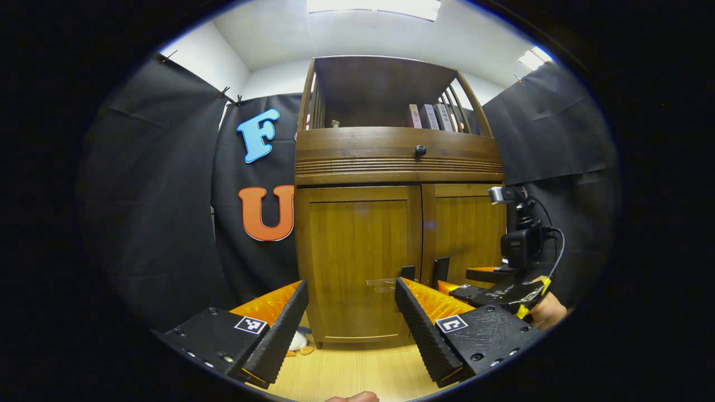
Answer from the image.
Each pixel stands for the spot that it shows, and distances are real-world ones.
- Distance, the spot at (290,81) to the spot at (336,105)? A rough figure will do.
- 22 in
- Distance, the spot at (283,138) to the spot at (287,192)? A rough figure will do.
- 13 in
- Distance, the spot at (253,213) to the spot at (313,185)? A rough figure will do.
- 23 in
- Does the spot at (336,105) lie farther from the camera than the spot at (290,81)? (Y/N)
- N
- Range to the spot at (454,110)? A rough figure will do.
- 22 in
